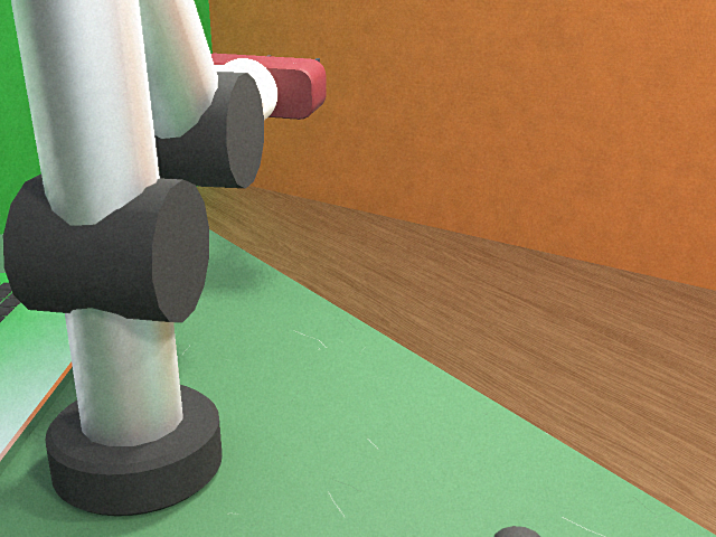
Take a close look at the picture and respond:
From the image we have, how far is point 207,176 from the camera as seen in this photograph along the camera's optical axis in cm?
59.0

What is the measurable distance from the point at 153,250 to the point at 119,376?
0.285ft

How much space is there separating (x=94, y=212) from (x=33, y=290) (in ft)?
0.20

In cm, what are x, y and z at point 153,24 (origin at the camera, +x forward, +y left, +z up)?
(49.6, 11.7, 14.0)

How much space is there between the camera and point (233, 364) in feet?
2.20

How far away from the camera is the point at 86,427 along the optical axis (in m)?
0.51

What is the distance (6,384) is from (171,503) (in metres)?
0.20

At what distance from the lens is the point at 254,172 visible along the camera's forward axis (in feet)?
2.06

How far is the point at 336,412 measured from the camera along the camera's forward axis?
603 mm

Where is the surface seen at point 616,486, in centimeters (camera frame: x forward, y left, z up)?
(52.2, -15.3, -12.9)

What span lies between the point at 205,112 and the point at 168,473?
233 millimetres

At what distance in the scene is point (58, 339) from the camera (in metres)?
0.69

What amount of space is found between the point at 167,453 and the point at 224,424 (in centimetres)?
9.7

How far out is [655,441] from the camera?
7.258 ft

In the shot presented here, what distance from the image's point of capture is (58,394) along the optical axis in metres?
0.62

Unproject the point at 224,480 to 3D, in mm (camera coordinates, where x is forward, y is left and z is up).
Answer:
(529, 82, -129)

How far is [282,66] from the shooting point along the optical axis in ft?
2.29
